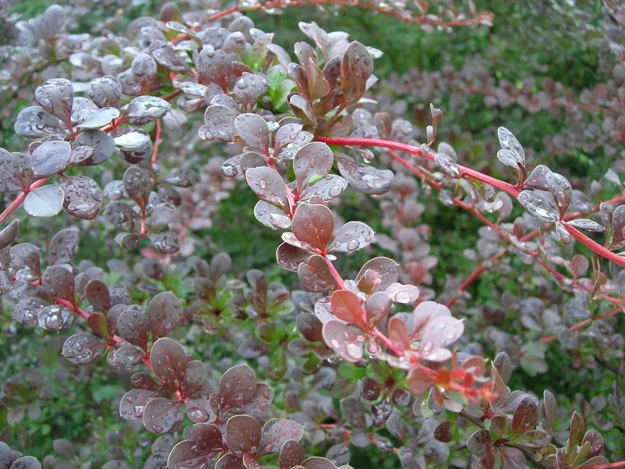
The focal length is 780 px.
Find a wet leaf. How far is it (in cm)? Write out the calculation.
Position in the image: (355, 72)
Opposite edges: (350, 103), (359, 42)
Apparent size = √((359 − 350)² + (103 − 42)²) = 62 px
Physical size ≈ 2.2 cm
Distance from the camera = focal length × physical size / apparent size = 780 × 2.2 / 62 = 27.7 cm
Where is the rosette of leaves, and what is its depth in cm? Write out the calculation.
Position in the image: (145, 207)
Opposite edges: (135, 248), (151, 167)
Apparent size = √((151 − 135)² + (248 − 167)²) = 83 px
Physical size ≈ 3.4 cm
Distance from the camera = focal length × physical size / apparent size = 780 × 3.4 / 83 = 32.0 cm
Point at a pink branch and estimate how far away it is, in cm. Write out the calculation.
Position in the image: (157, 141)
Opposite edges: (153, 163), (159, 118)
Apparent size = √((159 − 153)² + (163 − 118)²) = 45 px
Physical size ≈ 2.0 cm
Distance from the camera = focal length × physical size / apparent size = 780 × 2.0 / 45 = 34.7 cm
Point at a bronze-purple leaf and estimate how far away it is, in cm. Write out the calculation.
Position in the image: (365, 176)
Opposite edges: (337, 164), (391, 187)
Apparent size = √((391 − 337)² + (187 − 164)²) = 59 px
Physical size ≈ 2.2 cm
Distance from the camera = focal length × physical size / apparent size = 780 × 2.2 / 59 = 29.1 cm
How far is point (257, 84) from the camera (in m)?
0.289
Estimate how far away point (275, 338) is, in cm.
33.8
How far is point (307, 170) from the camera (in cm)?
26.0
